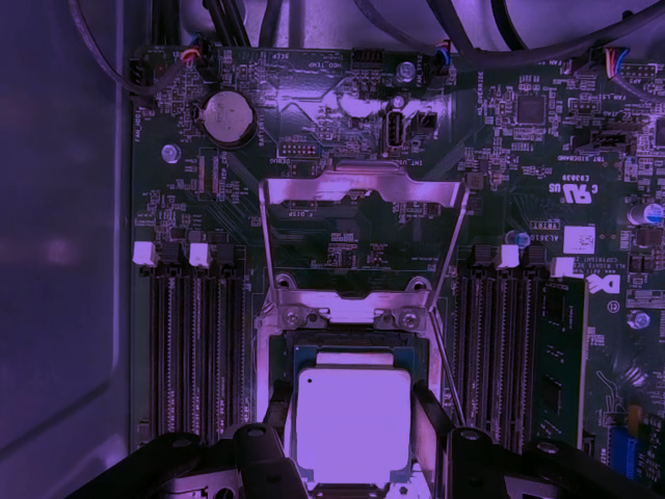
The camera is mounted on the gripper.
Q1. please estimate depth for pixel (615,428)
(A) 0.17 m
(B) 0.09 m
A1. (A)

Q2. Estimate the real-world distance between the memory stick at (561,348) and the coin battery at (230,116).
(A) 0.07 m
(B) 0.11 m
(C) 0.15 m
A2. (C)

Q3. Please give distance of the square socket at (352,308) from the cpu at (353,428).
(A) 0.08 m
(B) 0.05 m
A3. (B)

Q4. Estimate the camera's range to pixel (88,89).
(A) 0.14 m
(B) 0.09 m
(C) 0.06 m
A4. (A)

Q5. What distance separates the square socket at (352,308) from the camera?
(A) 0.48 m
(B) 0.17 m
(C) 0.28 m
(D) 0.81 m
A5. (B)

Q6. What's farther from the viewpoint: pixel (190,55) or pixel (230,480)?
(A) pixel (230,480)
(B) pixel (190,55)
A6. (B)

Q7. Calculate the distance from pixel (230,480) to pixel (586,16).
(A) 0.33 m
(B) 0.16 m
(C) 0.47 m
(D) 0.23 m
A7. (D)

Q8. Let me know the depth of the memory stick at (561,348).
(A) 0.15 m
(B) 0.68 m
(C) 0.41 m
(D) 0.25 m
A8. (A)

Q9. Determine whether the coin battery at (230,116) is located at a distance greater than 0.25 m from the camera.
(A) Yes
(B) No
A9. (B)

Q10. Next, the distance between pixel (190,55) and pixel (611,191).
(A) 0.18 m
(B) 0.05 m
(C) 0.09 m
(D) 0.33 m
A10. (A)

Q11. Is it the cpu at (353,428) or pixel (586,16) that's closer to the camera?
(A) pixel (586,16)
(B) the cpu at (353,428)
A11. (B)

